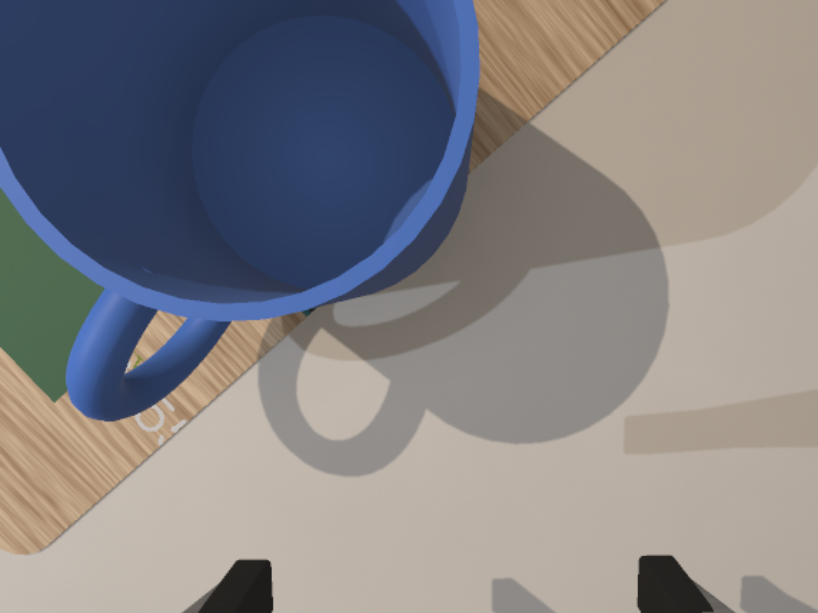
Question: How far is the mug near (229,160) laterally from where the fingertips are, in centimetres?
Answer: About 6.5 cm to the left.

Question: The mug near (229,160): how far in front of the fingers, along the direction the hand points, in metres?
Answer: That'd be 0.072 m.

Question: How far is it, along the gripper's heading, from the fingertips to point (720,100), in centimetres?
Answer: Roughly 7.5 cm ahead of the tips.

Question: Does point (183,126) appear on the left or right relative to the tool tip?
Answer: Left.

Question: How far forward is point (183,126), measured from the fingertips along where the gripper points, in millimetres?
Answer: Around 66 mm to go.

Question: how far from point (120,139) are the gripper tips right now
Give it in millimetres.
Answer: That's about 122 mm.

